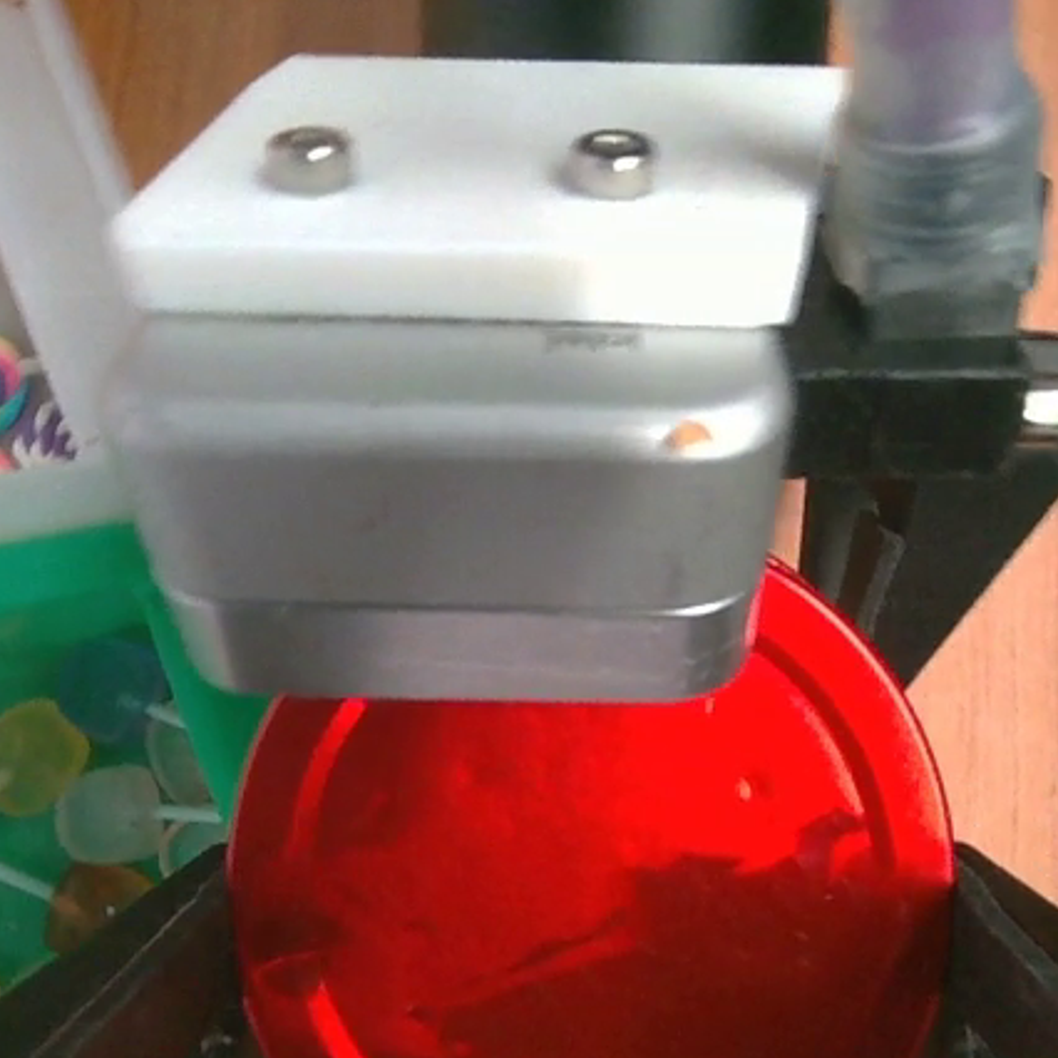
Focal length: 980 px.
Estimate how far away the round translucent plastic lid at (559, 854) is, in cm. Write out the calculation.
Physical size ~ 6.1 cm
Opposite edges: (229, 854), (954, 854)
Apparent size = 954 - 229 = 725 px
Depth = focal length * physical size / apparent size = 980 * 6.1 / 725 = 8.2 cm
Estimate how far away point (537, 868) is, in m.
0.082
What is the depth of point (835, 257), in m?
0.061
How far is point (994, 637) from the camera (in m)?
0.211
